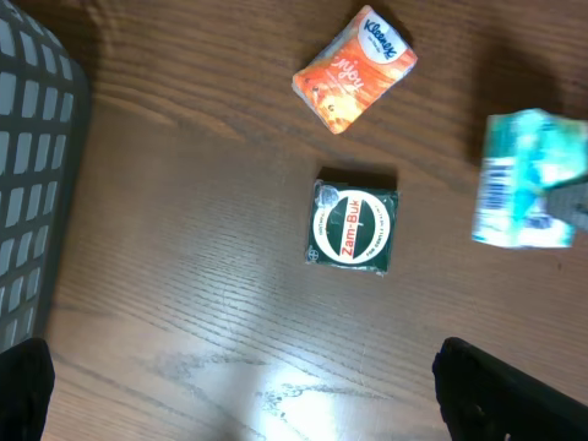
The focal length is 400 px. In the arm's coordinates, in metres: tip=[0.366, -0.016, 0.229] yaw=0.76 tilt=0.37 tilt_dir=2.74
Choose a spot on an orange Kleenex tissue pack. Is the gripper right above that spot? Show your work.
Orange Kleenex tissue pack: at (365, 61)
Going straight down, the gripper lands at: (282, 227)
Error right in the image ≈ 0.056 m
Error up in the image ≈ 0.120 m
Image right, in the arm's axes = (cos(yaw), sin(yaw)) = (cos(0.76), sin(0.76)) = (0.725, 0.689)
Image up, in the arm's axes = (-sin(yaw), cos(yaw)) = (-0.689, 0.725)
Move = error right × image right + error up × image up = 0.056 × (0.725, 0.689) + 0.120 × (-0.689, 0.725) = (-0.042, 0.126) m
Goal = tip + move = (0.366, -0.016) + (-0.042, 0.126) = (0.324, 0.110) m
Distance to move = √((-0.042)² + 0.126²) = 0.133 m
Lined up (within 0.02 m)? 0.133 ≥ 0.02, so no
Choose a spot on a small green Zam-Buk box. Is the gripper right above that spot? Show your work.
Small green Zam-Buk box: at (354, 212)
Going straight down, the gripper lands at: (282, 227)
Error right in the image ≈ 0.054 m
Error up in the image ≈ 0.016 m
Image right, in the arm's axes = (cos(yaw), sin(yaw)) = (cos(0.76), sin(0.76)) = (0.725, 0.689)
Image up, in the arm's axes = (-sin(yaw), cos(yaw)) = (-0.689, 0.725)
Move = error right × image right + error up × image up = 0.054 × (0.725, 0.689) + 0.016 × (-0.689, 0.725) = (0.028, 0.049) m
Goal = tip + move = (0.366, -0.016) + (0.028, 0.049) = (0.394, 0.033) m
Distance to move = √(0.028² + 0.049²) = 0.056 m
Lined up (within 0.02 m)? 0.056 ≥ 0.02, so no
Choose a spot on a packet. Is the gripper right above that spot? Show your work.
Packet: at (537, 142)
Going straight down, the gripper lands at: (282, 227)
Error right in the image ≈ 0.145 m
Error up in the image ≈ 0.062 m
Image right, in the arm's axes = (cos(yaw), sin(yaw)) = (cos(0.76), sin(0.76)) = (0.725, 0.689)
Image up, in the arm's axes = (-sin(yaw), cos(yaw)) = (-0.689, 0.725)
Move = error right × image right + error up × image up = 0.145 × (0.725, 0.689) + 0.062 × (-0.689, 0.725) = (0.062, 0.145) m
Goal = tip + move = (0.366, -0.016) + (0.062, 0.145) = (0.428, 0.129) m
Distance to move = √(0.062² + 0.145²) = 0.158 m
Lined up (within 0.02 m)? 0.158 ≥ 0.02, so no
